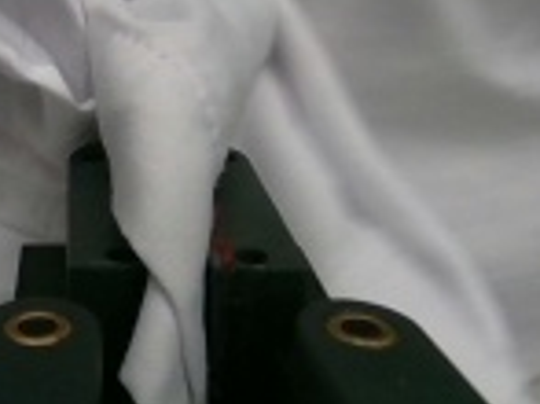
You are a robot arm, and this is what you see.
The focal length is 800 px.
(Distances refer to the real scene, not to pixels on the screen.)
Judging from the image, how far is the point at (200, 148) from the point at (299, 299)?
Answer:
0.8 inches.
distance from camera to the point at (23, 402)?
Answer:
2.4 inches.
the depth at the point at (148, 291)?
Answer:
3.2 inches.
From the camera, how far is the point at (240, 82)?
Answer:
4.0 inches.
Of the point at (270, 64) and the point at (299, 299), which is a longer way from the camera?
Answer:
The point at (270, 64).
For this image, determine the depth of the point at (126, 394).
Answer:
3.1 inches.
